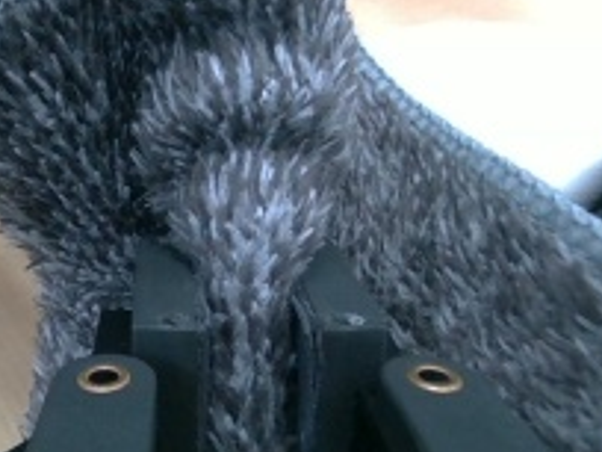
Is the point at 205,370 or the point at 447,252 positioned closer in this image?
the point at 205,370

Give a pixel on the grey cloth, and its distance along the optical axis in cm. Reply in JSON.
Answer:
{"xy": [249, 181], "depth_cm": 8.5}

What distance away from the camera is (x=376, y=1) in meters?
0.396

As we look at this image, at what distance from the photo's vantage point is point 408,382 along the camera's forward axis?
0.073 meters

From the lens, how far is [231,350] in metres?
0.081

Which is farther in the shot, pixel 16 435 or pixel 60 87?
pixel 16 435

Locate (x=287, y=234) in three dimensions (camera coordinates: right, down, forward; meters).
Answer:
(-0.002, 0.001, 0.086)

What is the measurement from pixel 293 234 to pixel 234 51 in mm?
25

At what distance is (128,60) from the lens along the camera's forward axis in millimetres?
88

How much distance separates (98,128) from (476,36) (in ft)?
1.031

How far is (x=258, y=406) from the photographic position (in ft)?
0.264

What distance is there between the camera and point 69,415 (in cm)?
6.0

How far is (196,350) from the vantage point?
73 millimetres

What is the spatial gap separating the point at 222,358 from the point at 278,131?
31mm

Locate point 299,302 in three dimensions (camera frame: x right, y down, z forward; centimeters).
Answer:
(0.0, 1.0, 8.3)

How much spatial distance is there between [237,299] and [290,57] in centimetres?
3.3

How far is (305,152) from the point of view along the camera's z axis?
0.089m

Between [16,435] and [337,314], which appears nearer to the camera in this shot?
[337,314]
